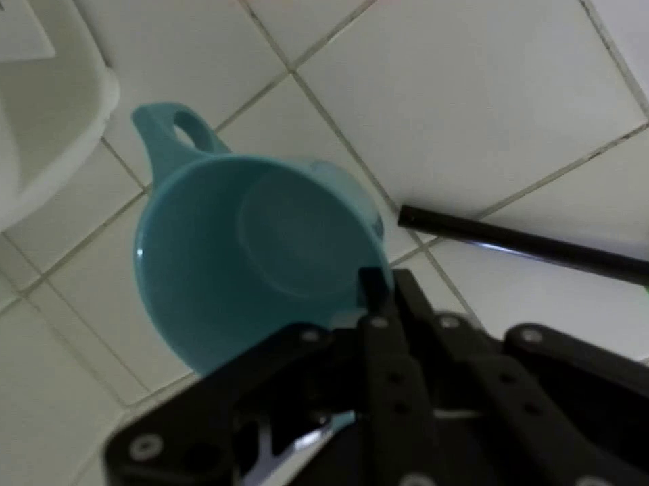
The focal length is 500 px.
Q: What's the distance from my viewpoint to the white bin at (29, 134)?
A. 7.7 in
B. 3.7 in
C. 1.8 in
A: A
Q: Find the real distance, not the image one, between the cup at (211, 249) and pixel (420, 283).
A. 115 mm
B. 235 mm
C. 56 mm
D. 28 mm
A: A
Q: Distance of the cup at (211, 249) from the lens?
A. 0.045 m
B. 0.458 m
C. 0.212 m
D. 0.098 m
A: C
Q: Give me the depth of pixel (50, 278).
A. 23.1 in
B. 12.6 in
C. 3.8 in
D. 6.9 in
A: B
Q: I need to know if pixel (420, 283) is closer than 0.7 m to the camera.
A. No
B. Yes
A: B
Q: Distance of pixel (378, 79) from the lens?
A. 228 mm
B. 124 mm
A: A
